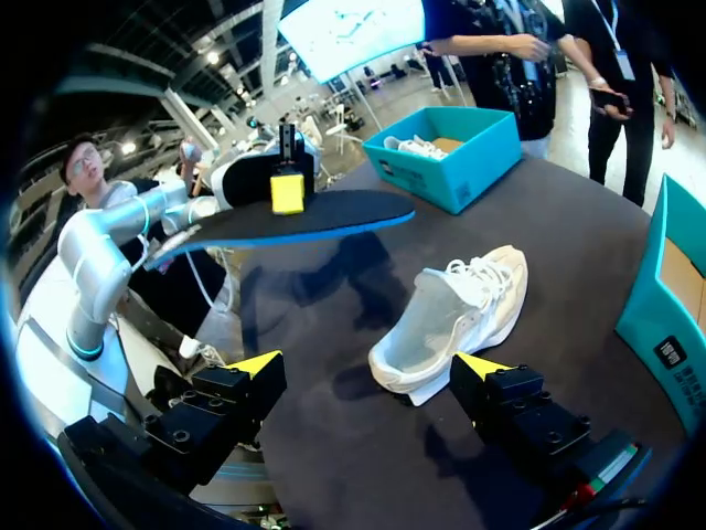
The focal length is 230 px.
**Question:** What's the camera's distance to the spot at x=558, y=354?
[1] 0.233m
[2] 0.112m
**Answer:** [1] 0.233m

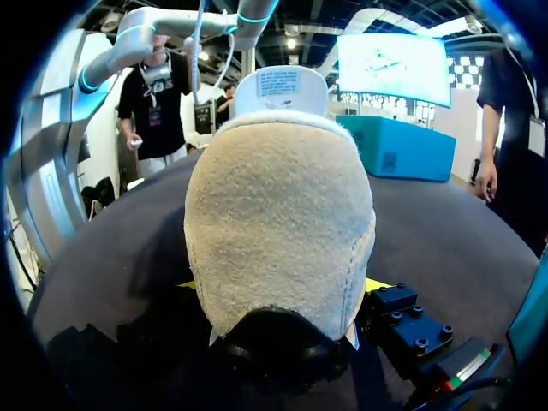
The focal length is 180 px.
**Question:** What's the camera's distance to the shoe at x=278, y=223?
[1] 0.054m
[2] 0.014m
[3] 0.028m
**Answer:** [1] 0.054m

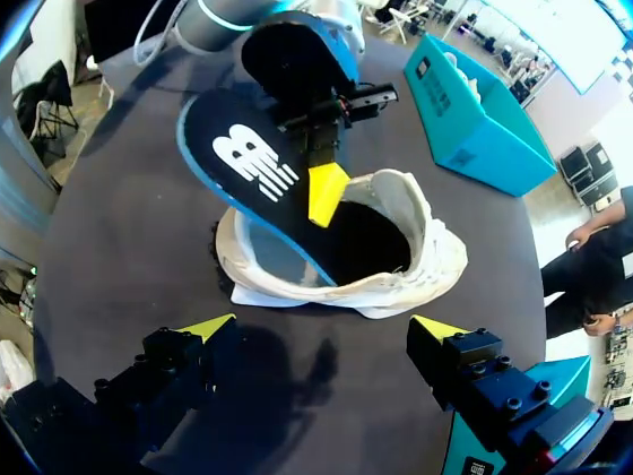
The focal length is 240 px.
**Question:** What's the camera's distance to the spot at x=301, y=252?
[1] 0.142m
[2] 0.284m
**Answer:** [1] 0.142m

